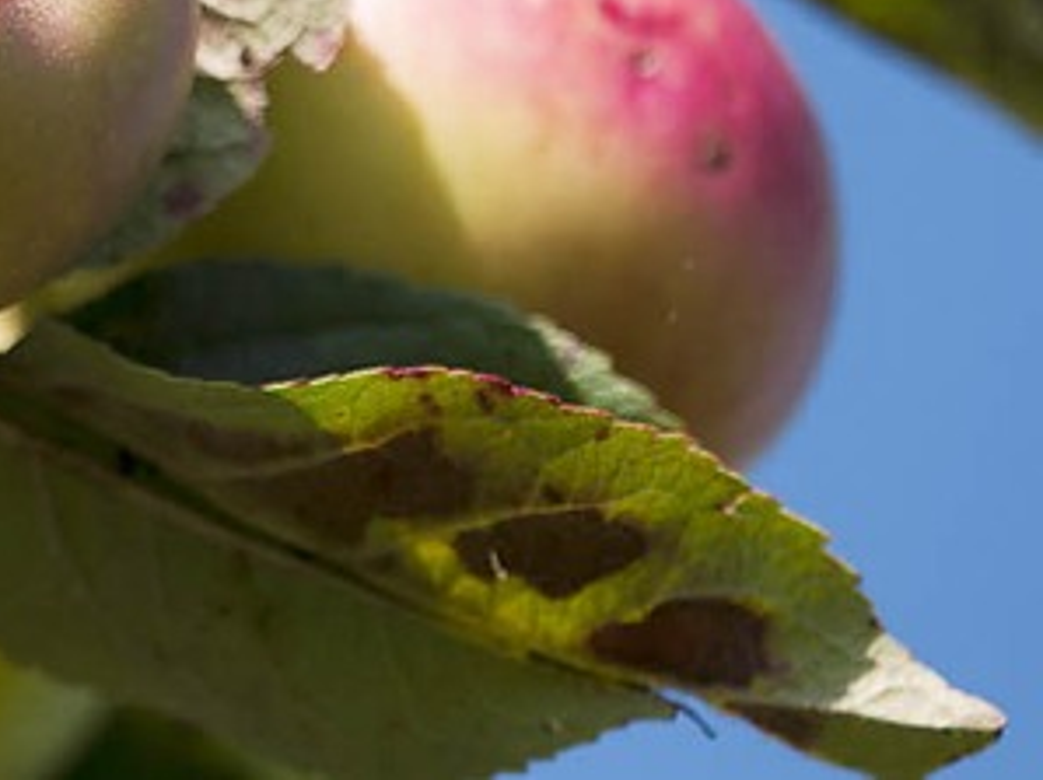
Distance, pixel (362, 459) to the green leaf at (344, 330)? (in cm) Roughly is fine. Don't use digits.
three centimetres
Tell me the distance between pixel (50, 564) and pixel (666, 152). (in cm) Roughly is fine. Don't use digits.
nine centimetres
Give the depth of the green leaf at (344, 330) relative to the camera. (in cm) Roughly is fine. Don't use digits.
forty-nine centimetres
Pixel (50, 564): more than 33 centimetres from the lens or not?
yes
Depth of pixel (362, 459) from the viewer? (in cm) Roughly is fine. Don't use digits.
forty-seven centimetres
